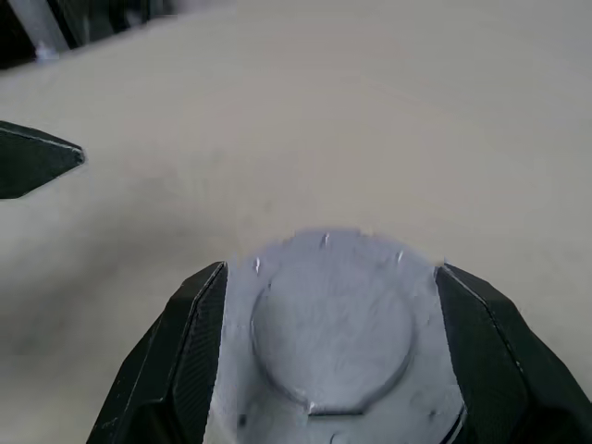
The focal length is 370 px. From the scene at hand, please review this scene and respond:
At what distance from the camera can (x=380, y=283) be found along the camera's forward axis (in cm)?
11.2

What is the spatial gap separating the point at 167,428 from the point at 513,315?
0.070 metres

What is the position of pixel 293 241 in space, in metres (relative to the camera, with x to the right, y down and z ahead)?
(0.002, 0.008, 0.133)

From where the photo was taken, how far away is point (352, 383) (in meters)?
0.094

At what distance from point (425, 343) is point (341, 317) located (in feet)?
0.078

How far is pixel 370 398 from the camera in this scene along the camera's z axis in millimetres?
91

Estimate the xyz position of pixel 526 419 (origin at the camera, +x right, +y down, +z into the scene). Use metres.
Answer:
(0.041, 0.034, 0.063)

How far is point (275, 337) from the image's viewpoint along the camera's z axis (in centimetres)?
10.5

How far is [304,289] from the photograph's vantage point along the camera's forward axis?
0.373 feet

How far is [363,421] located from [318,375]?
0.015 m

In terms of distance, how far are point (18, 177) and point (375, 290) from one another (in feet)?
0.416

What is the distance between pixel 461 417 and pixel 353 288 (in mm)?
42

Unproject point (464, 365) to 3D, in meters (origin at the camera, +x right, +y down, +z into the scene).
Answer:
(0.040, 0.033, 0.082)

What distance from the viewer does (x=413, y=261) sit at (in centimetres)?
11.9

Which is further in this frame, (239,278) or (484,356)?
(239,278)

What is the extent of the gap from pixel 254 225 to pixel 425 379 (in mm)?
113

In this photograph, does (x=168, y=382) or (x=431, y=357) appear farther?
(x=431, y=357)

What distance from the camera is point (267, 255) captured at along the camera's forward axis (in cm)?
12.9

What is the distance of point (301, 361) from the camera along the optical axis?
0.100 m

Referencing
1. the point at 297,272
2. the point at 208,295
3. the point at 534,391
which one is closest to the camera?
the point at 534,391

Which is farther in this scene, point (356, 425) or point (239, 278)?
point (239, 278)

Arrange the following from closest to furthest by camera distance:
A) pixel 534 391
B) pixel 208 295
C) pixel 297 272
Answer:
pixel 534 391 < pixel 208 295 < pixel 297 272

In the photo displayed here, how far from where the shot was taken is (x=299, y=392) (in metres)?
0.095
